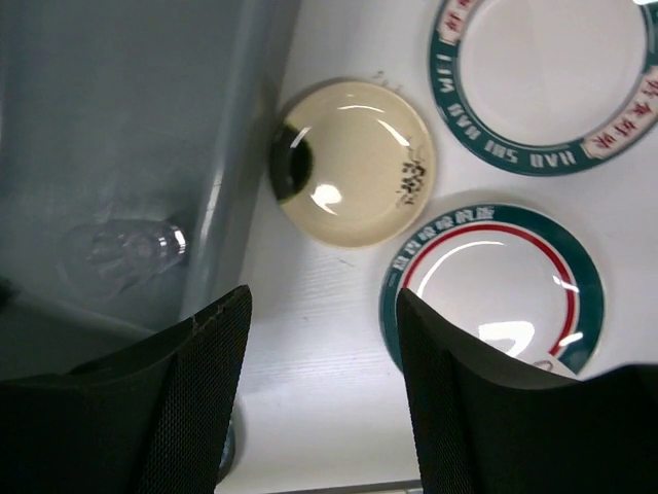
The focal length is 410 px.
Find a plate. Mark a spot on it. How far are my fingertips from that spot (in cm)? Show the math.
Where the fingertips would meet: at (322, 296), depth ≈ 14.9 cm
Plate: at (353, 162), depth ≈ 38.1 cm
Forward = object depth − fingertip depth = 38.1 − 14.9 = 23.2 cm
Right of the fingertips ≈ 2.0 cm
Down from the fingertips ≈ -9.6 cm
Distance = √(forward² + right² + down²) = √(23.2² + 2.0² + (-9.6)²) = 25.2 cm
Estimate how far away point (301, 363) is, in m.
0.426
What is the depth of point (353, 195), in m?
0.386
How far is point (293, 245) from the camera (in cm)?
40.6
